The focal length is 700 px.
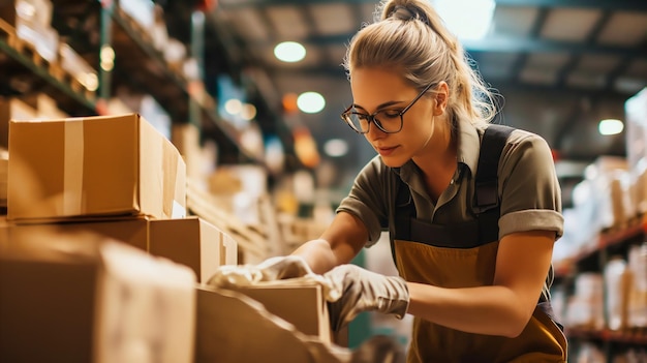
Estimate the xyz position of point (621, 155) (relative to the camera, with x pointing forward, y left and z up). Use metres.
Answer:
(11.70, -4.95, 0.43)

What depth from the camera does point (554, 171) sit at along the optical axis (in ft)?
6.05

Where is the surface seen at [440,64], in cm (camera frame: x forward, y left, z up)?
(204, -34, 34)

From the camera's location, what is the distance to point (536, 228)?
1.73m

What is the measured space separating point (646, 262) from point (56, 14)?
404 cm

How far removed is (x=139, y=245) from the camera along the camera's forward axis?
1.59m

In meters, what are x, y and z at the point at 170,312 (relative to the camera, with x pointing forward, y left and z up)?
(1.22, 0.27, -0.23)

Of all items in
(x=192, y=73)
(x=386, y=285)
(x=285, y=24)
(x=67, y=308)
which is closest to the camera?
(x=67, y=308)

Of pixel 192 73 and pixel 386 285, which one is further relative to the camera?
pixel 192 73

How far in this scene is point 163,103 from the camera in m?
6.20

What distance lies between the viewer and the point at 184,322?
4.14ft

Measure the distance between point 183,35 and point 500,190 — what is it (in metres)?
5.41

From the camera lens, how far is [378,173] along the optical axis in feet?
7.22

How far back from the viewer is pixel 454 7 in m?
6.81

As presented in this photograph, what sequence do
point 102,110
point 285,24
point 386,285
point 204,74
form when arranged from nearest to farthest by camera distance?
point 386,285 → point 102,110 → point 204,74 → point 285,24

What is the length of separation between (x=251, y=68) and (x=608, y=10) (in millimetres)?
4748

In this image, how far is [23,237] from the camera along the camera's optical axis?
155cm

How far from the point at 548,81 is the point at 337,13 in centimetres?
357

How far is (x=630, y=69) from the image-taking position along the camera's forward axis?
9.72 m

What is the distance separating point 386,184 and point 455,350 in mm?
542

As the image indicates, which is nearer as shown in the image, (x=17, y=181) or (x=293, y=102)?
(x=17, y=181)

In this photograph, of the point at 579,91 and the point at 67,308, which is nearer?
the point at 67,308

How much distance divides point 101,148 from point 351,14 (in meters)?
8.00
